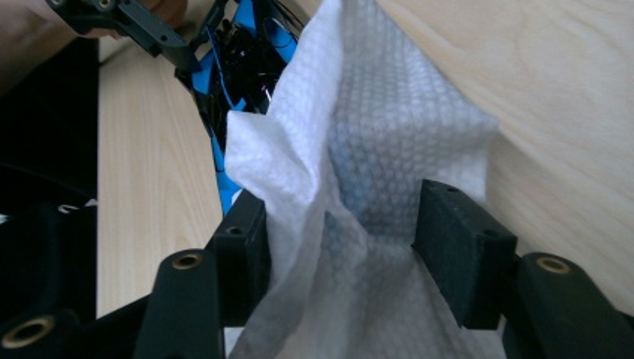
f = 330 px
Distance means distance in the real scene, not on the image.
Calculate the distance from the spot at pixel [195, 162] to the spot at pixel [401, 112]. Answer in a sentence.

I get 5.5 inches.

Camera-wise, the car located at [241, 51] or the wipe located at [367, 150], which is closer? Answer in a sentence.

The wipe is closer to the camera.

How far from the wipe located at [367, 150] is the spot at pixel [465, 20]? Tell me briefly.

Roughly 3.5 inches.

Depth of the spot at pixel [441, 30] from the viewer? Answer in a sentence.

The spot at pixel [441, 30] sits about 5.5 inches away.

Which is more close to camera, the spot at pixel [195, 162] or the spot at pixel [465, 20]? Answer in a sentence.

The spot at pixel [465, 20] sits closer.

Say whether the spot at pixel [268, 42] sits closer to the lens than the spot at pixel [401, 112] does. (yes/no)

no

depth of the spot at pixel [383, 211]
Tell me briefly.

About 3.6 inches.

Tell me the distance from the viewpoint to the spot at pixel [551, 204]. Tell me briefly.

3.7 inches.

